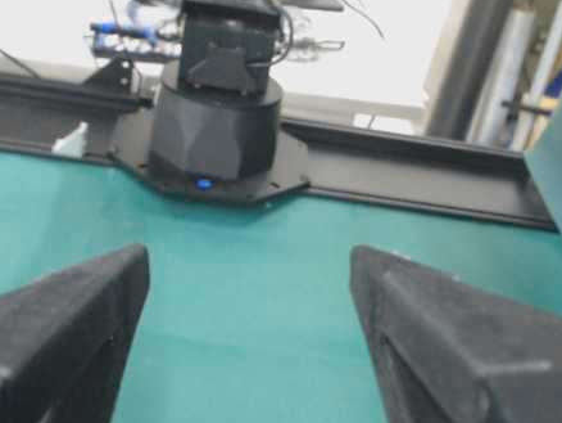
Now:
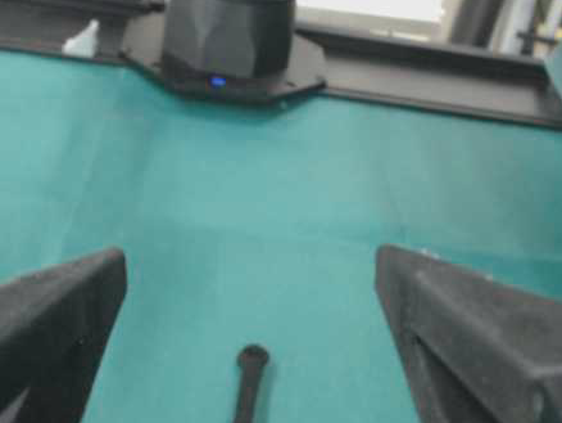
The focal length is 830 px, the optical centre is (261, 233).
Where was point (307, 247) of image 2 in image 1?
[288, 361]
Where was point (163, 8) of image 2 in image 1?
[152, 105]
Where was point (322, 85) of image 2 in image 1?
[306, 185]
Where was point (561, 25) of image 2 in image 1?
[545, 93]
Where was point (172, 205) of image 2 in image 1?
[156, 316]
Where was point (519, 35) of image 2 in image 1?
[504, 104]
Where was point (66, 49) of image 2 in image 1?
[55, 150]
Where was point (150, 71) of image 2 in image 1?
[138, 173]
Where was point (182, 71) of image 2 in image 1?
[169, 173]
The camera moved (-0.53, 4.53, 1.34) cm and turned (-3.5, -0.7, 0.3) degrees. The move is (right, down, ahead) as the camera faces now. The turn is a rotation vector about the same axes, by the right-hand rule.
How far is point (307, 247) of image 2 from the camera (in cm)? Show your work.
Match in image 1: (288, 361)
Lens distortion: small
Corrected for the turn = (288, 361) rotated by (3.5, 0.7, -0.3) degrees = (298, 309)
Shift in y = 309 - 247 = 62 px
Pixels from centre = 309 - 233 = 76 px
Depth = (focal length * move down - pixels from centre * move ahead) / shift = (830 * 4.53 - 76 * 1.34) / 62 = (3759.9 - 101.84) / 62 = 3658.06 / 62 = 59.0 cm
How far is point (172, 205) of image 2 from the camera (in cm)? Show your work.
Match in image 1: (156, 316)
Lens distortion: small
Corrected for the turn = (156, 316) rotated by (3.5, 0.7, -0.3) degrees = (167, 265)
Shift in y = 265 - 205 = 60 px
Pixels from centre = 265 - 233 = 32 px
Depth = (focal length * move down - pixels from centre * move ahead) / shift = (830 * 4.53 - 32 * 1.34) / 60 = (3759.9 - 42.88) / 60 = 3717.02 / 60 = 62.0 cm
